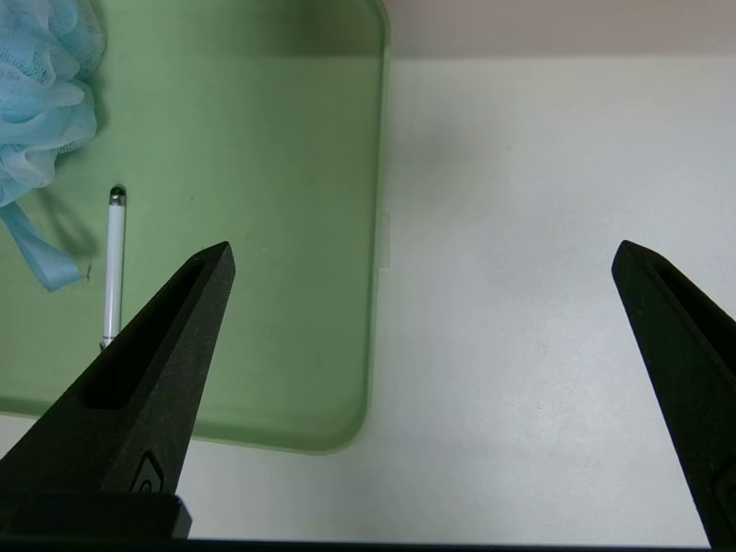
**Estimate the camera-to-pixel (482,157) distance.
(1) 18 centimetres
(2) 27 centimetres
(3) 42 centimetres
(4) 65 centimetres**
2

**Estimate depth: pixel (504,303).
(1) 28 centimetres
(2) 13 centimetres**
1

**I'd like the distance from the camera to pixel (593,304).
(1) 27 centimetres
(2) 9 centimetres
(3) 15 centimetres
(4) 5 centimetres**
1

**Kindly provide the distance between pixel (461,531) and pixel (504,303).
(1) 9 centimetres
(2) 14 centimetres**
2

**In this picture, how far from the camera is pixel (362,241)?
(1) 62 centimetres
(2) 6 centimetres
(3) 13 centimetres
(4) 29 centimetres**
4

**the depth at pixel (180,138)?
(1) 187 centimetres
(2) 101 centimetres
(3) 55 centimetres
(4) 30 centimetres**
4

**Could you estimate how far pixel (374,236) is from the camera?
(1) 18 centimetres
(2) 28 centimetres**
2

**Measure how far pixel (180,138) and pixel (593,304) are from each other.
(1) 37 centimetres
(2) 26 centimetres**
2

